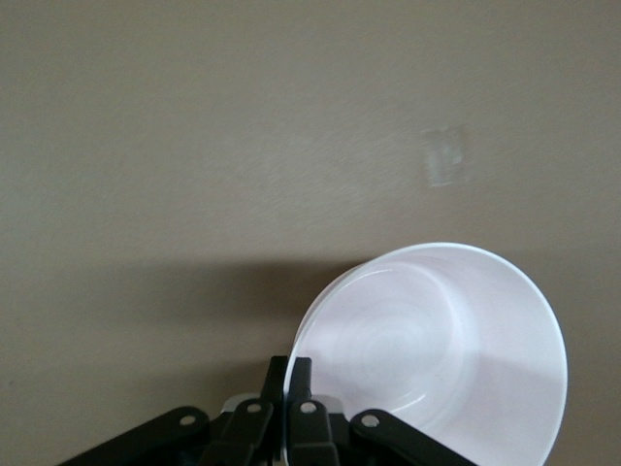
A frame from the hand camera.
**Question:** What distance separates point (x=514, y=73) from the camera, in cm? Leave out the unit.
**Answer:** 18.3

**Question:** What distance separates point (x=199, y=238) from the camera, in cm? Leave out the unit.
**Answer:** 18.5

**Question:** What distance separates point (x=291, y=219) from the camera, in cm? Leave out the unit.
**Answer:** 18.5

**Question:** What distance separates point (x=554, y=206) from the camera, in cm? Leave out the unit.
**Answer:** 18.6

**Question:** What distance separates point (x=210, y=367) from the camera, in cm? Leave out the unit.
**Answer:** 18.8

